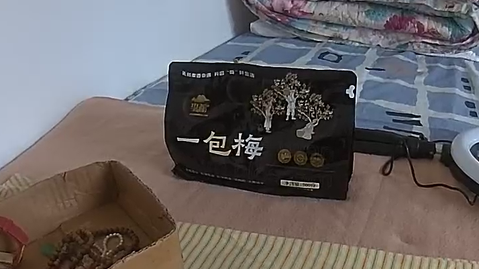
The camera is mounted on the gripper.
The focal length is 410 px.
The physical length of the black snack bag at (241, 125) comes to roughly 0.233 m.
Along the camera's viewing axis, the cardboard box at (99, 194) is 0.464 m out.
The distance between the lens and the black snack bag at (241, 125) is 0.495 m.
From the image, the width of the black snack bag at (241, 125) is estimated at 0.150 m.
